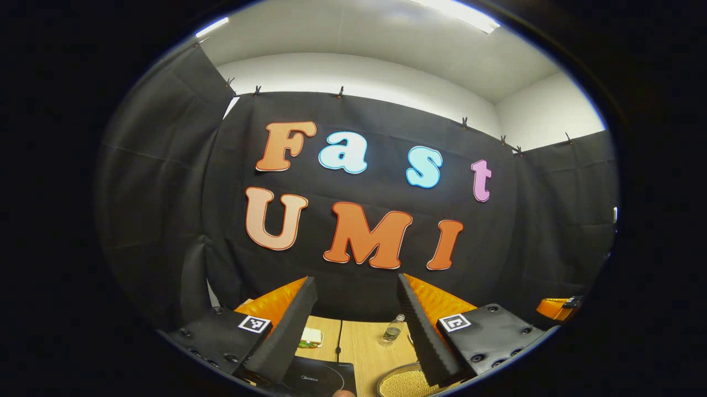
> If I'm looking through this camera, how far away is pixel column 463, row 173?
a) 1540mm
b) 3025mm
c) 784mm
c) 784mm
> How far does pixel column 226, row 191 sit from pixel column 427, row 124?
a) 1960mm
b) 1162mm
b) 1162mm
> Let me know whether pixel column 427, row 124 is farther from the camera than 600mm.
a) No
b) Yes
b) Yes
